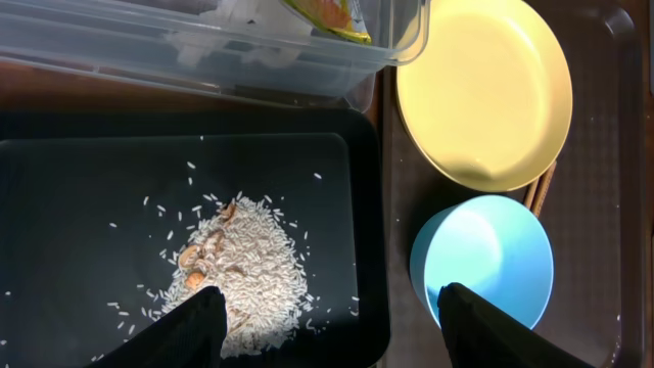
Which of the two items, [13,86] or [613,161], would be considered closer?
[13,86]

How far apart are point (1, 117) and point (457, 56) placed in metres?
0.339

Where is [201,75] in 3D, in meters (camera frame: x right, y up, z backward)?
(-0.094, 0.081, -0.243)

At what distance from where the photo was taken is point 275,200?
0.261m

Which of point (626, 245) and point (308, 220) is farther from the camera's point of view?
point (626, 245)

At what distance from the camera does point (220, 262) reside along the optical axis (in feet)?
0.790

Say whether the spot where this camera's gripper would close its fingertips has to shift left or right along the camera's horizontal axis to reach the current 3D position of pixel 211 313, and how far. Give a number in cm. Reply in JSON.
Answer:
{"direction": "left", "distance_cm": 2.9}

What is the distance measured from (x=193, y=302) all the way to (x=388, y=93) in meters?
0.243

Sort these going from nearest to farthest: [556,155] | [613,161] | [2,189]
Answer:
[2,189] → [556,155] → [613,161]

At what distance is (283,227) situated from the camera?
262 millimetres

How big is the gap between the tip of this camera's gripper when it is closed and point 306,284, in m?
0.176

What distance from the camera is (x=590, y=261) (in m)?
0.343

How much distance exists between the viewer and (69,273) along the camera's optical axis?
223mm

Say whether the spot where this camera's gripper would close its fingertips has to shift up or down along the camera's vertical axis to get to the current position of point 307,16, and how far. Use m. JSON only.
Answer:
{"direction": "up", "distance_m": 0.120}

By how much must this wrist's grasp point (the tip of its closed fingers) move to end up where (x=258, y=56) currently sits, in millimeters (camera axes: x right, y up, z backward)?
(-41, 110, -101)

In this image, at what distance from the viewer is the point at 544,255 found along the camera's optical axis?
0.269 meters

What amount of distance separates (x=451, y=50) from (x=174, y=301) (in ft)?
1.026

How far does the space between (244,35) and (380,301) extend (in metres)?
0.208

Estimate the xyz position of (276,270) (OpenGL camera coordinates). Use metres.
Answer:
(-0.041, -0.066, -0.255)

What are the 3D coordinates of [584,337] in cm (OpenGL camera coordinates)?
(26.1, -15.7, -33.6)

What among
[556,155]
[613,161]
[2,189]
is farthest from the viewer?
[613,161]

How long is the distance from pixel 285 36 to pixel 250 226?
141 mm

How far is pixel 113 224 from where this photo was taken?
0.231 meters

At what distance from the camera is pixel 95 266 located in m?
0.227

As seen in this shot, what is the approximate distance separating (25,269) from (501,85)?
409 mm

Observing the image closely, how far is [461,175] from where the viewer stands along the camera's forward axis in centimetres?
29.7

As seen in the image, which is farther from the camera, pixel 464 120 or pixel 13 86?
pixel 464 120
